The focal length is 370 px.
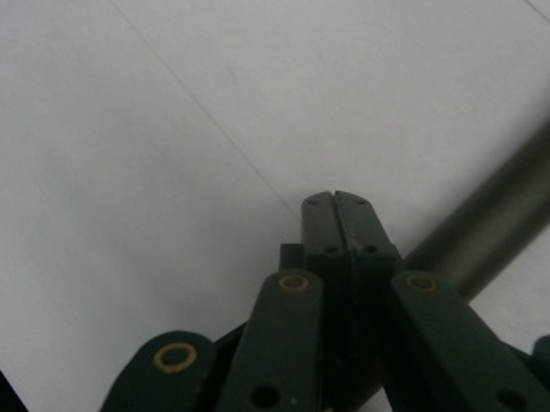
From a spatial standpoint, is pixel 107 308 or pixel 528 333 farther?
pixel 107 308

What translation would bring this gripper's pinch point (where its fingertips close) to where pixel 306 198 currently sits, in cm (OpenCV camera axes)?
(-0.6, -0.9, 0.1)

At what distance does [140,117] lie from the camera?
12.6cm

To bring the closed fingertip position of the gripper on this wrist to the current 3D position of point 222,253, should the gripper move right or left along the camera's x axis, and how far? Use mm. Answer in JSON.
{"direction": "left", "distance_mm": 32}

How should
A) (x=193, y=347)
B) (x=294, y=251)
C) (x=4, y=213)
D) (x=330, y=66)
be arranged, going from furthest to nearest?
(x=4, y=213)
(x=330, y=66)
(x=294, y=251)
(x=193, y=347)

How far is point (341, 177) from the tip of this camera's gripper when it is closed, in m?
0.016

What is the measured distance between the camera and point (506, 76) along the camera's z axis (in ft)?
0.339

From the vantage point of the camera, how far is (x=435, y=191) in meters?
0.106

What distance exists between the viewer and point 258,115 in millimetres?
118

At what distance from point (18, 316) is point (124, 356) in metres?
0.041

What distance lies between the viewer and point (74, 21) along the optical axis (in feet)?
0.433

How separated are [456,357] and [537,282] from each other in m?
0.069

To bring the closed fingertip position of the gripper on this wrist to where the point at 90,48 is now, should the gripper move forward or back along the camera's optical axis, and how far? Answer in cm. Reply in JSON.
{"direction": "forward", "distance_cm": 1.9}

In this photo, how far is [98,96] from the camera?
0.423ft

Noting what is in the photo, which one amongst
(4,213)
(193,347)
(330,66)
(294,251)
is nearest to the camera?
(193,347)

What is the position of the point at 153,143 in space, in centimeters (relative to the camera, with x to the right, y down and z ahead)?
(-3.9, -2.0, 12.4)

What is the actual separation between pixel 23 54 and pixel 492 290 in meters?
0.171

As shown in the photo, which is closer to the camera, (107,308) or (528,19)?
(528,19)

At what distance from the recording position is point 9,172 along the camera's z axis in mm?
134

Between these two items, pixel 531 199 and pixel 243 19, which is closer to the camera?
pixel 531 199

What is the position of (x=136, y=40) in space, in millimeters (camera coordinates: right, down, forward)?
(-46, -55, 127)

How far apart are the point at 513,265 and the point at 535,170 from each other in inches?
1.06

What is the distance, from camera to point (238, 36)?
0.120m

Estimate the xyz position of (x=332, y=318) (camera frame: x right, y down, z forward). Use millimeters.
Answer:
(12, 23, 75)

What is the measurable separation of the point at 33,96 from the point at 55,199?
3.7cm

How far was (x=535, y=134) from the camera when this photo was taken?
0.101 meters

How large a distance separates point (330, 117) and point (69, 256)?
0.097m
